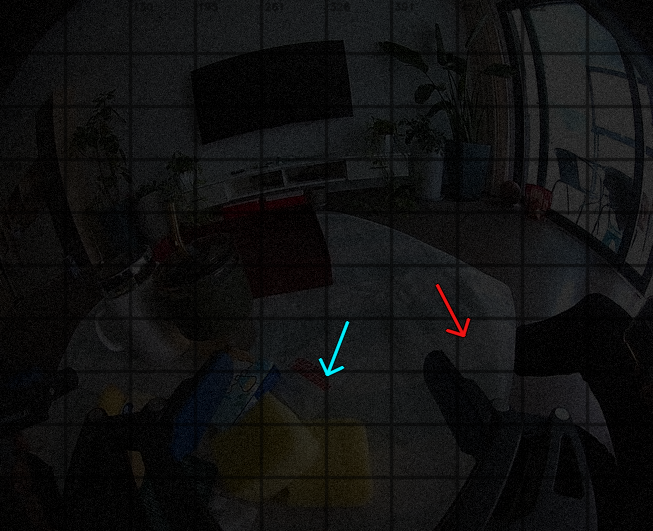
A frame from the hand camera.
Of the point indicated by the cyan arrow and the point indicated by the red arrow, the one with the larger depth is the point indicated by the red arrow.
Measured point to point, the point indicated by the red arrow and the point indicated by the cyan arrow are 0.14 metres apart.
